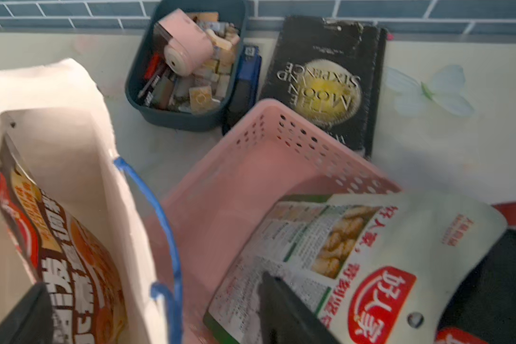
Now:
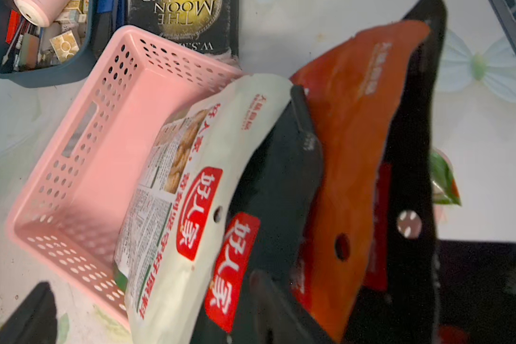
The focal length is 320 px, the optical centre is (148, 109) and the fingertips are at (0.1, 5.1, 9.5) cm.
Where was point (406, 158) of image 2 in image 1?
out of view
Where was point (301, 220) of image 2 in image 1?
out of view
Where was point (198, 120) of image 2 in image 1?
[360, 214]
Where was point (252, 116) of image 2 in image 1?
[457, 234]
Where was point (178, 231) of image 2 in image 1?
[351, 320]
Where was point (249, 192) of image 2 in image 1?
[458, 309]
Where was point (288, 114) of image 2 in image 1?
[507, 247]
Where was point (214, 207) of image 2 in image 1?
[406, 311]
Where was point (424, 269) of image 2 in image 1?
out of view
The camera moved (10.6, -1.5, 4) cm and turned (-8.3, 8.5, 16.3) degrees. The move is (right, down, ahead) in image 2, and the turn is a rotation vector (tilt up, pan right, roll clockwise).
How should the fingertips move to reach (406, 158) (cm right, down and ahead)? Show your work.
In image 1: out of view, so can't triangulate
Estimated depth ≈ 12.2 cm
Right of the camera ≈ 9.8 cm
Down from the camera ≈ 1.7 cm
From the fingertips = (right, down, depth) − fingertips = (9.8, 1.7, 12.2) − (0.1, 5.1, 9.5) = (9.7, -3.4, 2.7) cm
If I closed now, would that point be between the fingertips? no
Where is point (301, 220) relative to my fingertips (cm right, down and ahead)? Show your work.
In image 1: out of view, so can't triangulate
Estimated depth ≈ 13.1 cm
Right of the camera ≈ 6.2 cm
Down from the camera ≈ 4.2 cm
From the fingertips = (right, down, depth) − fingertips = (6.2, 4.2, 13.1) − (0.1, 5.1, 9.5) = (6.1, -0.9, 3.6) cm
If I closed now, would that point be between the fingertips? no
